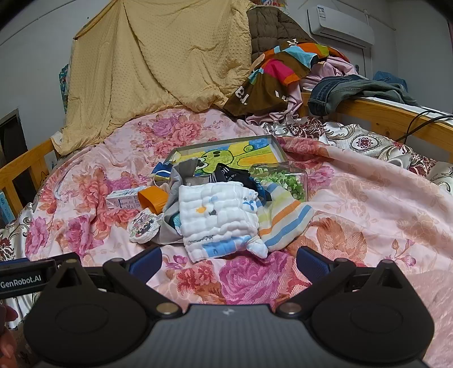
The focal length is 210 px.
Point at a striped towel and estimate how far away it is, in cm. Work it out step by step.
Position in the image: (283, 217)
Endpoints: (257, 207), (299, 235)
Span in pixels = sqrt((299 - 257)^2 + (235 - 207)^2) = 50 px
Actual span: about 8.1 cm
Depth = focal length * actual span / span in pixels = 210 * 8.1 / 50 = 34.0 cm
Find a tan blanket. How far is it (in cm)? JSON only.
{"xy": [143, 56], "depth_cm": 98.3}
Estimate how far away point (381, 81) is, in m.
0.47
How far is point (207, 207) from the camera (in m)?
0.30
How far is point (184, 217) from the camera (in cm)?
30.2
